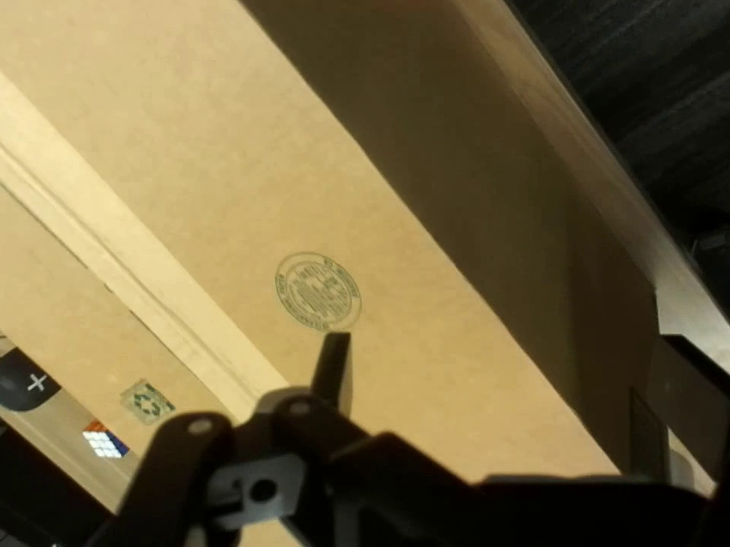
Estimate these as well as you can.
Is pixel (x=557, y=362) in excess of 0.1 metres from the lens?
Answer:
yes
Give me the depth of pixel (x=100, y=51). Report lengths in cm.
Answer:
27.2 centimetres
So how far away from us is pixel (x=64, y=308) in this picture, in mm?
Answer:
400 millimetres
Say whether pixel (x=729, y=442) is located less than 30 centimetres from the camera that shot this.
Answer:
yes
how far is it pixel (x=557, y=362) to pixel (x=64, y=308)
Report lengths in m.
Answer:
0.329 metres
